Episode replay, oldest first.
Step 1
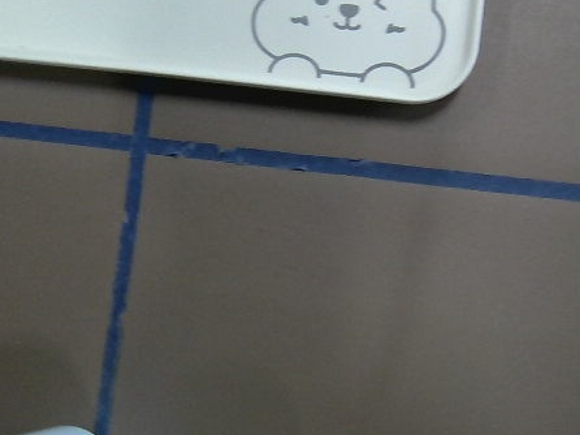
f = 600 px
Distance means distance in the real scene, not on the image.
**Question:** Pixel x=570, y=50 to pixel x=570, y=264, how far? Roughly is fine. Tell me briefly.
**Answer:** Close to 12 cm.

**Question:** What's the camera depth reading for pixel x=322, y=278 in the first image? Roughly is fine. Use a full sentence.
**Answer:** The camera is 35 cm from pixel x=322, y=278 in the first image.

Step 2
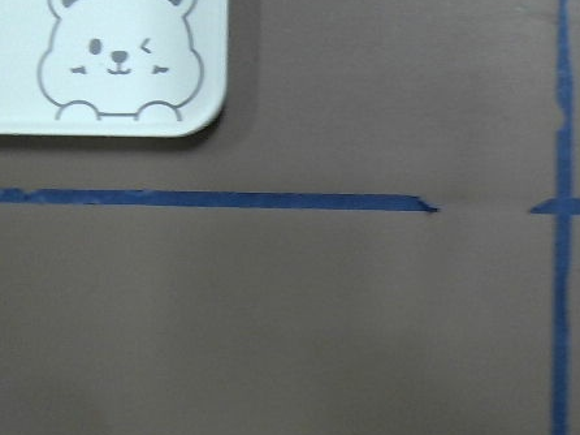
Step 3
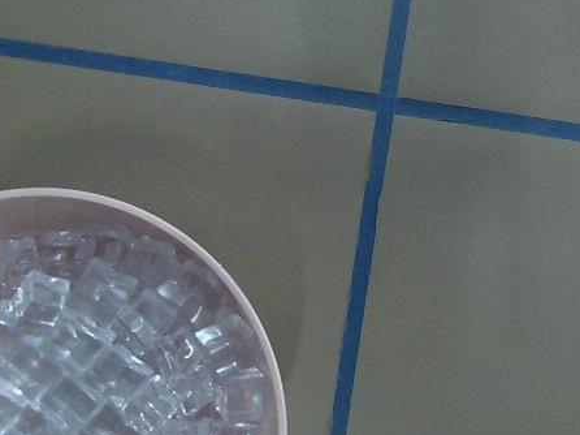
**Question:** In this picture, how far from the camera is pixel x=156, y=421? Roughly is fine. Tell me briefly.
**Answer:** It's about 29 cm away.

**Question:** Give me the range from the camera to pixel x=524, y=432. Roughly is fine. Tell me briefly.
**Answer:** That's 33 cm.

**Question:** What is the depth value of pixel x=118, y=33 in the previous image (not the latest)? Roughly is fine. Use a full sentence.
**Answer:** The camera is 40 cm from pixel x=118, y=33 in the previous image (not the latest).

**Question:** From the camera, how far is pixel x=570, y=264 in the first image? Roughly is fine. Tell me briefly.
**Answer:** Depth: 33 cm.

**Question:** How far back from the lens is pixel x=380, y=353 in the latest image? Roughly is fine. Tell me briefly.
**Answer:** Estimated at 34 cm.

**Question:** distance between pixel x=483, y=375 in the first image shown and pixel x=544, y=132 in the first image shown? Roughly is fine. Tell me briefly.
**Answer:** The distance is about 14 cm.

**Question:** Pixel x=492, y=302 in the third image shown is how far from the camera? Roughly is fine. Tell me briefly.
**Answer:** Maybe 34 cm.

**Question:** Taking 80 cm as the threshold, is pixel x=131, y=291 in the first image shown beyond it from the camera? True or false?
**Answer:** False

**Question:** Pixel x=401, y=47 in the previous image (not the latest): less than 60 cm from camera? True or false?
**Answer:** True

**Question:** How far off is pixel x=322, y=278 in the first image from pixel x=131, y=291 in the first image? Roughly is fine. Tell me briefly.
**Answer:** I'd say 11 cm.

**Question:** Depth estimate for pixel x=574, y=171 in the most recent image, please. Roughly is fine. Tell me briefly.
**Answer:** That's 34 cm.

